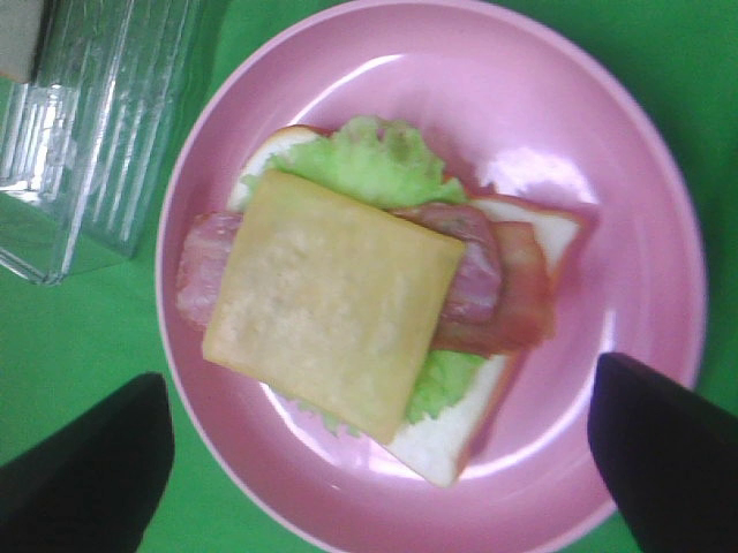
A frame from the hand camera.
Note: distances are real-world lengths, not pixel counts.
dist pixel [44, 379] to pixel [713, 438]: 35 cm
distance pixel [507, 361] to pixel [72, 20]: 28 cm
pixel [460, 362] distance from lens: 20 cm
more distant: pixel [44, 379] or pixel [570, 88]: pixel [44, 379]
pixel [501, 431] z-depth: 22 cm
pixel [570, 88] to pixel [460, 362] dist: 10 cm
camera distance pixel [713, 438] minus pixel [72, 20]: -22 cm
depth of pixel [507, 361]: 20 cm
